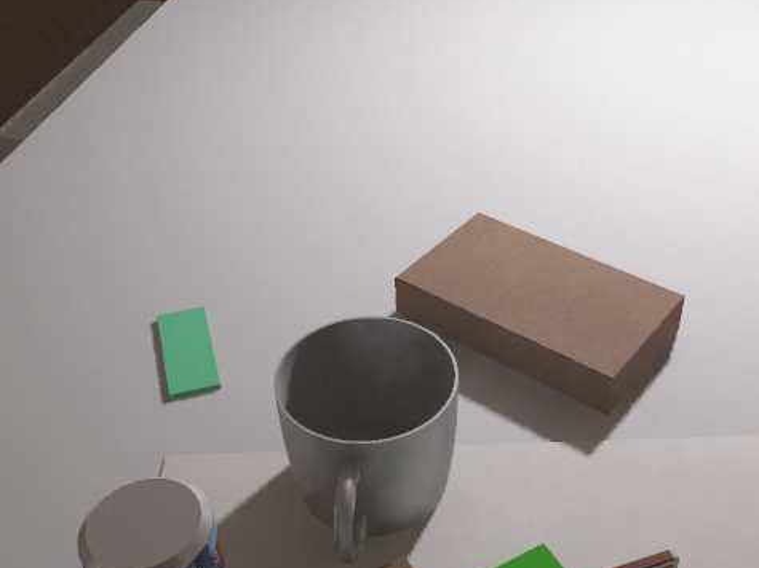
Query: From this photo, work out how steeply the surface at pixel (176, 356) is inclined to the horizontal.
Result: 0°
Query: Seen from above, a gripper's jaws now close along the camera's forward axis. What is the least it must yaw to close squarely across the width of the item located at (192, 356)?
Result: 75°
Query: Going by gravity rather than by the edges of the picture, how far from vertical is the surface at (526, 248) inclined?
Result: 90°
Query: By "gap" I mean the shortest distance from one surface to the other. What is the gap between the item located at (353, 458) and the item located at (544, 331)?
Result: 8 cm
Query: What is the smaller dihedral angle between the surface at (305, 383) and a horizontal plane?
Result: 87°
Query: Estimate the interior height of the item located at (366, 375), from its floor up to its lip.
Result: 8 cm
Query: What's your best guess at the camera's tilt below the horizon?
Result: 38°
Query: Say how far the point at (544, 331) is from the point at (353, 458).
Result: 19 cm
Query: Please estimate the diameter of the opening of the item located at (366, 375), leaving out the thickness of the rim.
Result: 10 cm
